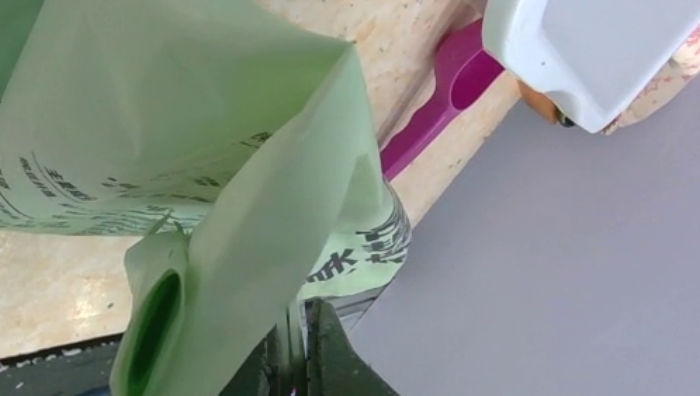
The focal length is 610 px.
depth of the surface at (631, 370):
81.0cm
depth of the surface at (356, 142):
8.0cm
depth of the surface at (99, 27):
10.0cm
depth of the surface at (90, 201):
14.0cm
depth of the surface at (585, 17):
42.3cm
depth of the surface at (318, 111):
7.4cm
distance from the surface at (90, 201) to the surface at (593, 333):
81.1cm
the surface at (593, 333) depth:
83.0cm
